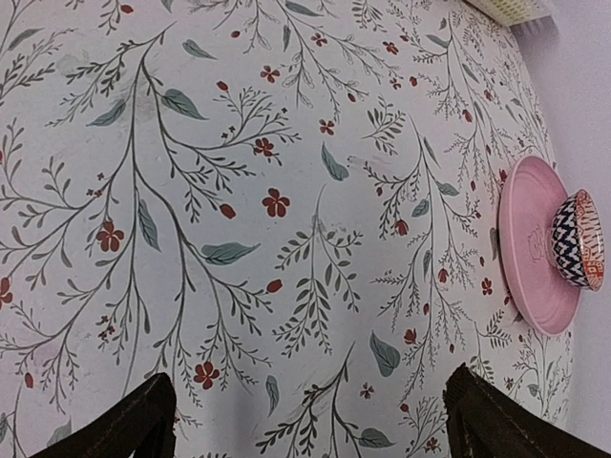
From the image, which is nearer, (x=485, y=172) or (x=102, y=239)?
(x=102, y=239)

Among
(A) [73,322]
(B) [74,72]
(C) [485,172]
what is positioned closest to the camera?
(A) [73,322]

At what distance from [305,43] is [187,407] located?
0.258 meters

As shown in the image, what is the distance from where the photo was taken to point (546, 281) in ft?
0.973

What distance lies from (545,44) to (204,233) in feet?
2.012

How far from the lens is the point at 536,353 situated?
0.909ft

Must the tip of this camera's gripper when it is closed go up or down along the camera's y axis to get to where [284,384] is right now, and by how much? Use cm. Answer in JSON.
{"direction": "down", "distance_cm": 3.7}

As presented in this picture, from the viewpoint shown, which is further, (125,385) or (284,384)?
(284,384)

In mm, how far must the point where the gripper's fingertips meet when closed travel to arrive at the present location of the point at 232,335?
82

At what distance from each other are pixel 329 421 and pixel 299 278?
0.302ft

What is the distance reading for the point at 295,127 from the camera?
0.206 meters

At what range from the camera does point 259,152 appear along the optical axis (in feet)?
0.629

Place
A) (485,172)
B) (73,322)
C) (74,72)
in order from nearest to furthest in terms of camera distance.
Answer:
(73,322) → (74,72) → (485,172)

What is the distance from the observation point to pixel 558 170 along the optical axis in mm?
391

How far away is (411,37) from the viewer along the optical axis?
286 mm

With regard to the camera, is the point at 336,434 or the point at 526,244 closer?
the point at 336,434

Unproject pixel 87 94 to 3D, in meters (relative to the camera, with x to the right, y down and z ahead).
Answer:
(-0.131, -0.079, 0.153)

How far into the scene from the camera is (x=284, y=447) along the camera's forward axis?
0.161m

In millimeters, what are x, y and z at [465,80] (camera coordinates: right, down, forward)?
(178, -164, 310)

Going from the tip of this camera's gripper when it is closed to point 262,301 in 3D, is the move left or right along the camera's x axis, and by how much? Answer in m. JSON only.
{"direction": "left", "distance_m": 0.026}

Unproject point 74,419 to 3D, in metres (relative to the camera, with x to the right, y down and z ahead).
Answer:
(-0.121, 0.100, 0.119)

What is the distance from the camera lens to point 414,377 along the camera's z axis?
0.676 feet

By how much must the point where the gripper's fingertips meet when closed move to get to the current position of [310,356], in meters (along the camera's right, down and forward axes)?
(0.001, 0.023, 0.086)

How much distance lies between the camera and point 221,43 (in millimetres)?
196

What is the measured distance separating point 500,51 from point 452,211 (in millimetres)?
339

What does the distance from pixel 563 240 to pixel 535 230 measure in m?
0.042

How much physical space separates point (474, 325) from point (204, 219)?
22.6 centimetres
